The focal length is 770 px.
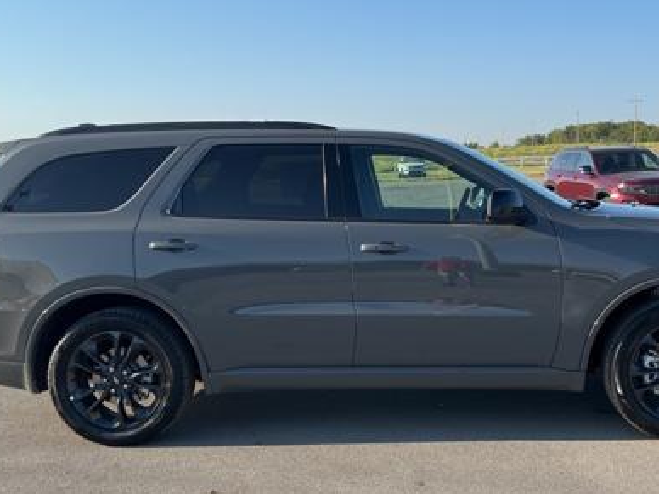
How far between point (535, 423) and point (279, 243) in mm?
1922

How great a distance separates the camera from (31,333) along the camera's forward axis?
4588mm

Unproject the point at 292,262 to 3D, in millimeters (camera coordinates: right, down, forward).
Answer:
(-203, 87, 4388)

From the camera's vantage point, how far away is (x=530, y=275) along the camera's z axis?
168 inches

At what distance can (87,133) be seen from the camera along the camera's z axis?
15.8ft

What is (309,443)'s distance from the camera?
4.52m

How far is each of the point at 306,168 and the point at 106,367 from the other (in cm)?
164

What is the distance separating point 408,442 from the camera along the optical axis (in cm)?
445

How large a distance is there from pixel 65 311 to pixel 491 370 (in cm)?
252

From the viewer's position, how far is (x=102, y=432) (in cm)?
459

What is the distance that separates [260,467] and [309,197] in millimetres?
1540

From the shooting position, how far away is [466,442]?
440 cm

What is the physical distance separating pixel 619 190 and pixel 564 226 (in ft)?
37.9

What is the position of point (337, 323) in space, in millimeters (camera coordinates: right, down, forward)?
(47, 435, 4381)

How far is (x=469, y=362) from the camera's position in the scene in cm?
435

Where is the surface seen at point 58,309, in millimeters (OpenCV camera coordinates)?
(-1555, 364, 4573)

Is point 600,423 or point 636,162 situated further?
point 636,162

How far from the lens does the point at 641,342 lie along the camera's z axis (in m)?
4.24

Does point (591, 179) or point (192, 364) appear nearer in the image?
point (192, 364)

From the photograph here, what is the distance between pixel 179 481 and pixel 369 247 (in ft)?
5.28
